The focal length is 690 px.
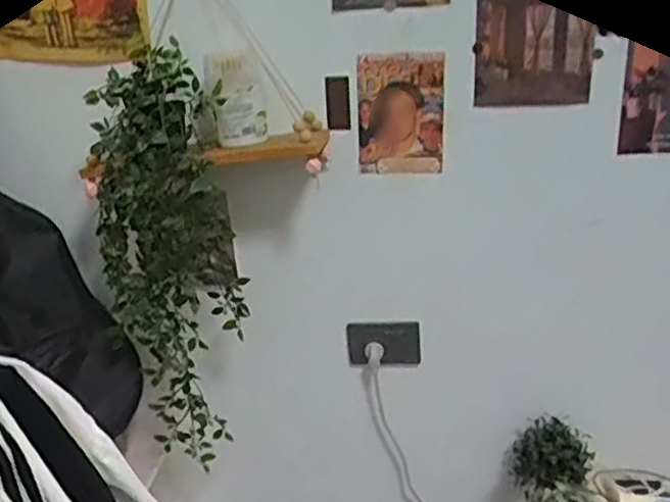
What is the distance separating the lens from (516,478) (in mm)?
1273

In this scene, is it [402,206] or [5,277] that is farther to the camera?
[402,206]

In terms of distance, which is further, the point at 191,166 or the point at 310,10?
the point at 310,10

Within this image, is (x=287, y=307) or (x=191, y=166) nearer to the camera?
(x=191, y=166)

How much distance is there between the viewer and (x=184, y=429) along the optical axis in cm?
127.2

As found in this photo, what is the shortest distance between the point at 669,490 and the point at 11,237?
4.085 feet

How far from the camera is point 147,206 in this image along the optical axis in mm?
1112

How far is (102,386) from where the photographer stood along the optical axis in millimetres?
1273

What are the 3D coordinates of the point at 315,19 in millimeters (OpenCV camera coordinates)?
(-35, -405, 1215)

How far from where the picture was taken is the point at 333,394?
1404 mm

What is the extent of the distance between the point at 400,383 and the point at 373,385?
0.055 meters

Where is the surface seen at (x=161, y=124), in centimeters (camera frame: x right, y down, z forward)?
(-27.0, -19.7, 108.5)

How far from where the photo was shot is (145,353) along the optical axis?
1.255 metres

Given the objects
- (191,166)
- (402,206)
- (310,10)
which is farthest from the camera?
(402,206)

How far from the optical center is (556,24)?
1269mm

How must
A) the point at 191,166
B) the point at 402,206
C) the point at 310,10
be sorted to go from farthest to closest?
the point at 402,206, the point at 310,10, the point at 191,166

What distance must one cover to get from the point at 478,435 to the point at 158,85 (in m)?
0.902

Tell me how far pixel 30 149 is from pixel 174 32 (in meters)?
0.321

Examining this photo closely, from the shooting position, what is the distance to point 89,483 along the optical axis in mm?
652

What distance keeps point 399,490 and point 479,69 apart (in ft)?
2.863

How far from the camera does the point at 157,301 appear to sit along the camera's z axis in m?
1.176

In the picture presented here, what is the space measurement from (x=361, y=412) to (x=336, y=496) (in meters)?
0.244

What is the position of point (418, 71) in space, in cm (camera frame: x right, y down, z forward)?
(14.7, -31.7, 122.7)
